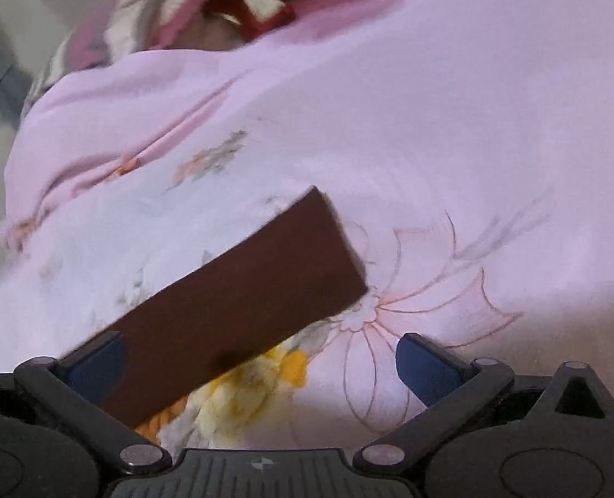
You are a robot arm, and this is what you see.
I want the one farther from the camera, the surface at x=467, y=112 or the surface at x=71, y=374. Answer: The surface at x=467, y=112.
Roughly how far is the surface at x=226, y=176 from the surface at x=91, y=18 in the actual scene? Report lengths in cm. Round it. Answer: 54 centimeters.
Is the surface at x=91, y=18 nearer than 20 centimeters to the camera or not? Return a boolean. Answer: False
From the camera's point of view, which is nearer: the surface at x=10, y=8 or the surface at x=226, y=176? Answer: The surface at x=226, y=176.
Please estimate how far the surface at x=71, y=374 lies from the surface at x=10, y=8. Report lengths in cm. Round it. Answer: 214 centimeters.
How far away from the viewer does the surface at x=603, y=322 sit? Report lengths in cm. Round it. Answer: 11 centimeters.
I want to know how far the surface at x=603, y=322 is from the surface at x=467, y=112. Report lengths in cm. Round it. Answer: 16 centimeters.
